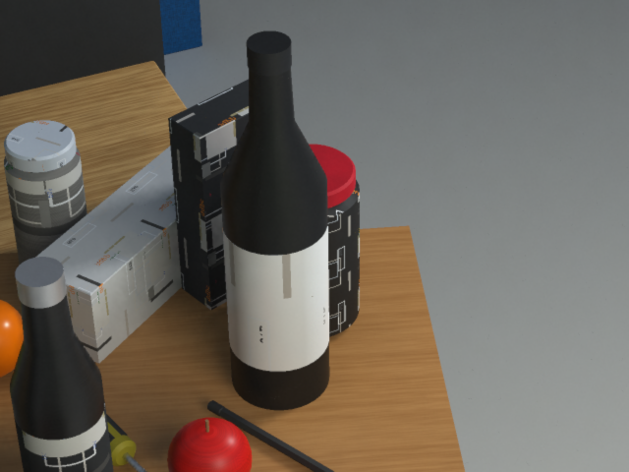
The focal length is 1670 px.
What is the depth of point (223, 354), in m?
1.319
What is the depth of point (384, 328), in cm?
134.1
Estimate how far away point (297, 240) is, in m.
1.173
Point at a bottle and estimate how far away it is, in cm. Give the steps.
Pixel: (275, 243)
Endpoints: (222, 221), (327, 219)
Apparent span = √((327 − 222)² + (221 − 219)²) = 105 px
Actual span ≈ 7.5 cm
Distance = focal length × actual span / apparent span = 1670 × 7.5 / 105 = 119.3 cm
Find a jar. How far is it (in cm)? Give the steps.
Pixel: (42, 184)
Endpoints: (35, 120), (54, 241)
Apparent span = √((54 − 35)² + (241 − 120)²) = 122 px
Actual span ≈ 9.8 cm
Distance = focal length × actual span / apparent span = 1670 × 9.8 / 122 = 134.1 cm
